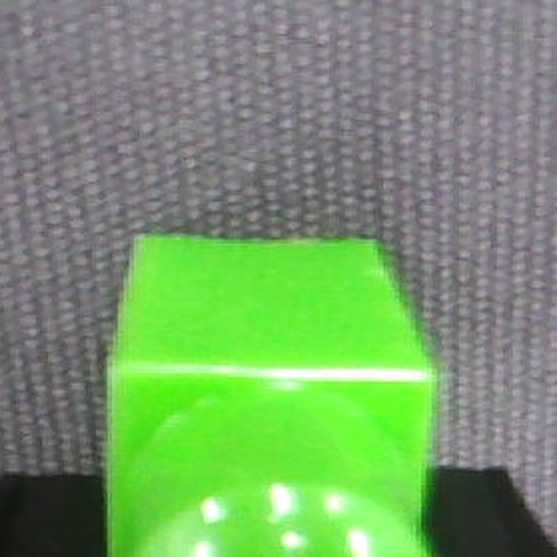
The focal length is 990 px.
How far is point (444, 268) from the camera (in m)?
0.126
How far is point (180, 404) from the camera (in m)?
0.085
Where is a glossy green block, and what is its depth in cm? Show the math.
Position in the image: (274, 380)
Opposite edges: (108, 509), (422, 509)
Apparent size = 422 - 108 = 314 px
Real size ~ 2.6 cm
Depth = focal length * real size / apparent size = 990 * 2.6 / 314 = 8.2 cm
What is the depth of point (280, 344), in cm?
8.8
